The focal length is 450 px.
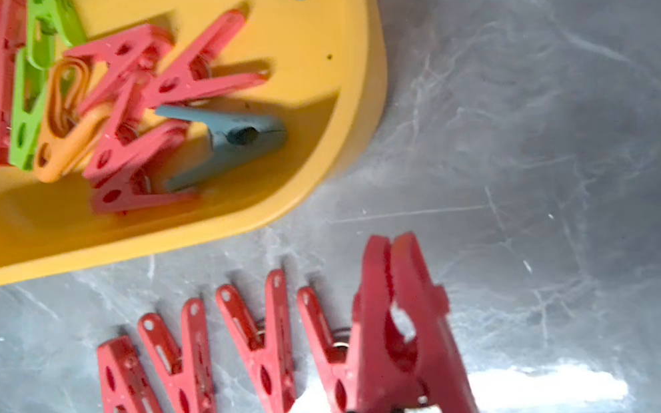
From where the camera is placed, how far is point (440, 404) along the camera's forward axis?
0.080 metres

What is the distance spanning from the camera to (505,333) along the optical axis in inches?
6.50

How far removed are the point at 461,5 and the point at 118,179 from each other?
0.531 ft

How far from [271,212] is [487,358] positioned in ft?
0.335

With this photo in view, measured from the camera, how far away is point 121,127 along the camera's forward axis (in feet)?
0.682

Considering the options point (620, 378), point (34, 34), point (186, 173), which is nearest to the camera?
point (620, 378)

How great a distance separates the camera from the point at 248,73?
0.181 metres

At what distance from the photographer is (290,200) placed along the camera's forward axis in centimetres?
11.9

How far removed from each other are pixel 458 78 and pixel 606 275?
8.3 cm

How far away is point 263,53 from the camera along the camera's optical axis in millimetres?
188

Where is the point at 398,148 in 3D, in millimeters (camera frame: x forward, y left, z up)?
(173, -28, 22)

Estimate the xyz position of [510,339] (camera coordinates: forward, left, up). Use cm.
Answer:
(16.4, -6.7, -4.6)

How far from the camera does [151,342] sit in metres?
0.212

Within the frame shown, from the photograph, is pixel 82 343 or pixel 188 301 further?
pixel 82 343

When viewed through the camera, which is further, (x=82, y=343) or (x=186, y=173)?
(x=82, y=343)

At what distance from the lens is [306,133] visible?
18.4 cm

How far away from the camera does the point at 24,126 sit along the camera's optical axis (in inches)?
8.91

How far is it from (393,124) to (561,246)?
0.242 feet

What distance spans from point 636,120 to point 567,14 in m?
0.041

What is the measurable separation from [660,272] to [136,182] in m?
0.210

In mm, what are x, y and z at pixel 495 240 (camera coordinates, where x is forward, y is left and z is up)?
(163, -62, -11)

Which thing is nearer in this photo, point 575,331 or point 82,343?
point 575,331

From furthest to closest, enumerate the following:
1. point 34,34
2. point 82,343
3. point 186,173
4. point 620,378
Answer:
point 82,343 → point 34,34 → point 186,173 → point 620,378
